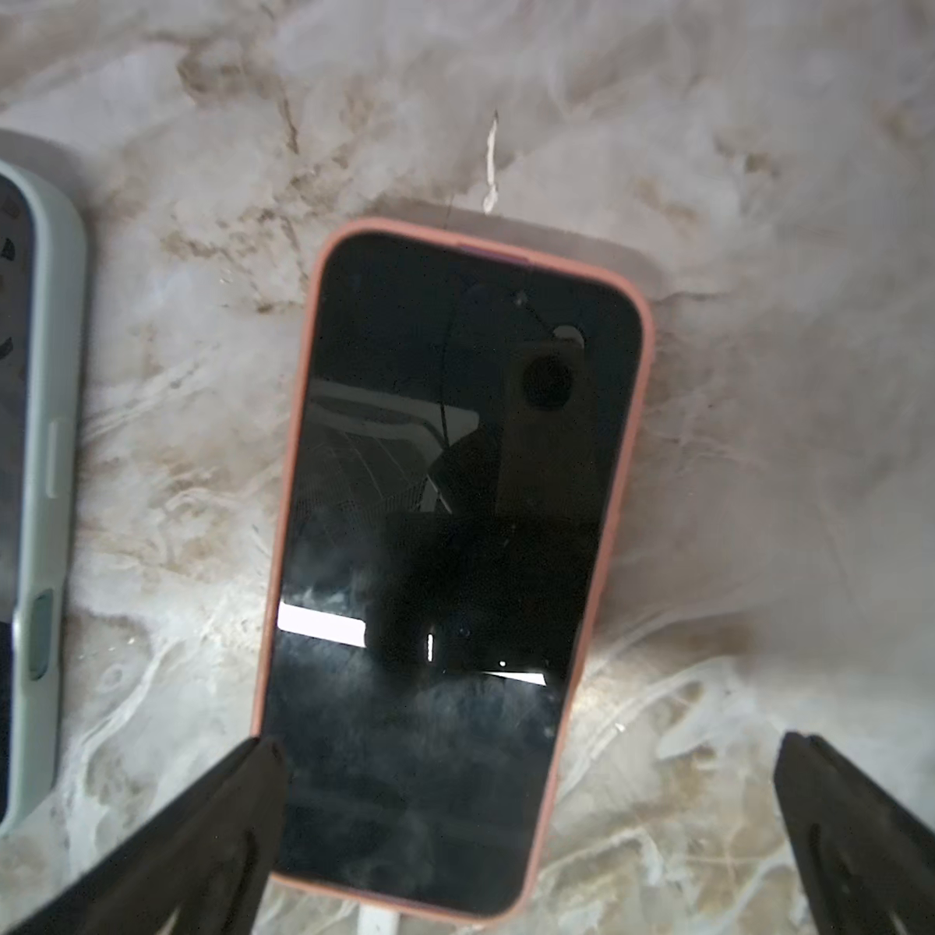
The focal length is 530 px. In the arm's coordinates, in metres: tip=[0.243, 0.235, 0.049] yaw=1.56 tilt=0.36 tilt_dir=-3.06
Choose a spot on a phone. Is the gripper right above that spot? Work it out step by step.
Phone: at (478, 348)
Spot straight below the gripper: (544, 684)
Gap right in the image ≈ -0.015 m
Gap up in the image ≈ 0.072 m
Image right, in the arm's axes = (cos(yaw), sin(yaw)) = (cos(1.56), sin(1.56)) = (0.011, 1.000)
Image up, in the arm's axes = (-sin(yaw), cos(yaw)) = (-1.000, 0.011)
Move = gap right × image right + gap up × image up = -0.015 × (0.011, 1.000) + 0.072 × (-1.000, 0.011) = (-0.072, -0.014) m
Target = tip + move = (0.243, 0.235) + (-0.072, -0.014) = (0.171, 0.221) m
Distance to move = √((-0.072)² + (-0.014)²) = 0.073 m
Lined up (within 0.02 m)? 0.073 ≥ 0.02, so no
